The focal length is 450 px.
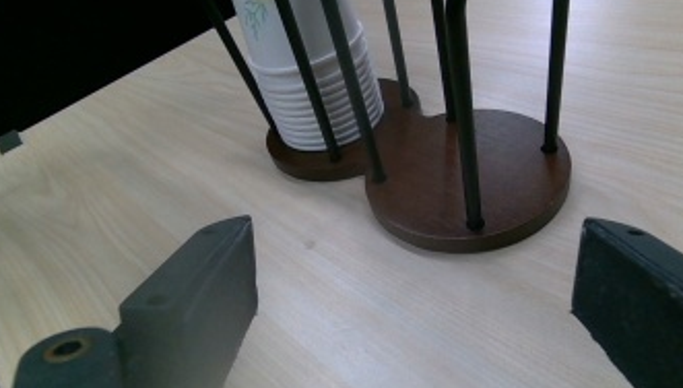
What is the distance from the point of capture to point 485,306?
0.181 m

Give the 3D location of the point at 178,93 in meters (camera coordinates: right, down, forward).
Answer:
(-0.156, -0.096, 0.449)

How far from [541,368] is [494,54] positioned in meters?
0.255

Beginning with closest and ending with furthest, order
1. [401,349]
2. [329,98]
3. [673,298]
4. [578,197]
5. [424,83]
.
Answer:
[673,298] < [401,349] < [578,197] < [329,98] < [424,83]

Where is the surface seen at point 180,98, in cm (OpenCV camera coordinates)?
(-15.1, -9.0, 44.1)

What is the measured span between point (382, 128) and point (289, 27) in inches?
3.53

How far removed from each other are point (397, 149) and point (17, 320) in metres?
0.235

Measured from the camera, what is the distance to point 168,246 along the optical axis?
0.895 ft

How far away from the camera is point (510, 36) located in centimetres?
35.5

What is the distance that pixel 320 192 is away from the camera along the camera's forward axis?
0.887 ft

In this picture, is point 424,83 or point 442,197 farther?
point 424,83

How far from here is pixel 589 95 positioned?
10.58 inches

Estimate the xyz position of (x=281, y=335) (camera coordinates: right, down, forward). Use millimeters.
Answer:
(-26, 63, 200)

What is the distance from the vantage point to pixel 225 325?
0.084m

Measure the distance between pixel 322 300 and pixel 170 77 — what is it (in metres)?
0.371

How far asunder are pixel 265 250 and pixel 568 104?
20.2 centimetres

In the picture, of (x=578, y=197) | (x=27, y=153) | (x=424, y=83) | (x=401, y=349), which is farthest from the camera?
(x=27, y=153)

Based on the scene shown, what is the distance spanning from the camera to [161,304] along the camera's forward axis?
6.9 cm

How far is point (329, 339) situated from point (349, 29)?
16.5cm

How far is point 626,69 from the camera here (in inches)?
10.97

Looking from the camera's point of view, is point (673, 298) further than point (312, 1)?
No

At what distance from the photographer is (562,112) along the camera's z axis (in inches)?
10.38

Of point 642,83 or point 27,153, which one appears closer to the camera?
point 642,83
